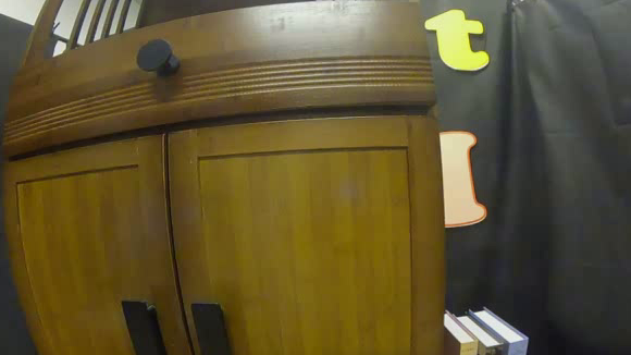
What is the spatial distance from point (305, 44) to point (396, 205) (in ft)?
0.68

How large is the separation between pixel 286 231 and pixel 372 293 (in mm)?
109

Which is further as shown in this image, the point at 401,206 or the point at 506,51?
the point at 506,51

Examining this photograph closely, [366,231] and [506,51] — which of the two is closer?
[366,231]

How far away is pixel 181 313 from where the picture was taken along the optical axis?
1.060 feet

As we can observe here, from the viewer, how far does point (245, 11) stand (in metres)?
0.35

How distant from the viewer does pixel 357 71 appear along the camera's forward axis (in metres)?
0.33

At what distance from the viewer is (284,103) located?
327 millimetres

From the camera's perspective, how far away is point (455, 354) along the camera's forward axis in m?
0.45

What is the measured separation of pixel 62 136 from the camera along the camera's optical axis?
0.33 metres

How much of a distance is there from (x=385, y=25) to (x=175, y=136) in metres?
0.25

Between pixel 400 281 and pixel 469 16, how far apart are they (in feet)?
3.54

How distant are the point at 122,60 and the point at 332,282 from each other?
0.37 m

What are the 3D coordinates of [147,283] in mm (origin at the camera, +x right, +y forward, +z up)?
(-183, 325, -122)

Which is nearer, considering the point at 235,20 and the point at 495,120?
the point at 235,20

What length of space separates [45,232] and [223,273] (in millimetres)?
247

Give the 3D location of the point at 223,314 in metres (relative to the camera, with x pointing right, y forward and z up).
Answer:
(-0.097, 0.323, -0.156)

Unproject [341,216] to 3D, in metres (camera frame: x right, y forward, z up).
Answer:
(0.024, 0.323, -0.041)

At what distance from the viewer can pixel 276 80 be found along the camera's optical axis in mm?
330

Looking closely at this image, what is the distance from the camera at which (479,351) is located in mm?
426

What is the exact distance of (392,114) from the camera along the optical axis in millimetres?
327
